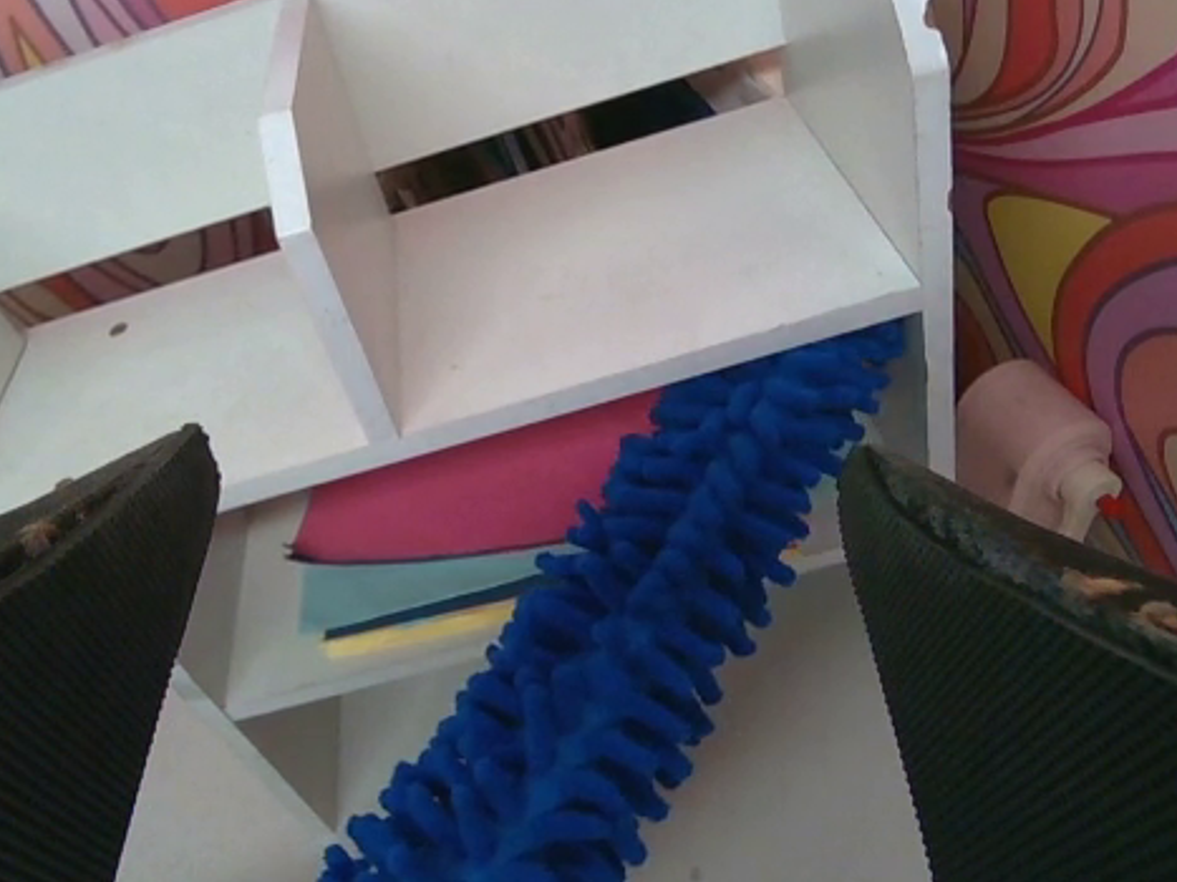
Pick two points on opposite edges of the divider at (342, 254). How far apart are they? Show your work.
Actual span ≈ 12.8 cm
Edges: (272, 48), (395, 408)
Span in the image = √((395 - 272)² + (408 - 48)²) = 380 px
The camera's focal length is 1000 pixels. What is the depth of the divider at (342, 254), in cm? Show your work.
Depth = focal length · actual span / span in the image = 1000 · 12.8 / 380 = 33.7 cm
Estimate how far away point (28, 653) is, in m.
0.096
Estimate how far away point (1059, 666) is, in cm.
8.8
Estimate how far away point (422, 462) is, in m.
0.465
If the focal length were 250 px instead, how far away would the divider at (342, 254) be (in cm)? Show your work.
Depth = focal length · actual span / span in the image = 250 · 12.8 / 380 = 8.4 cm
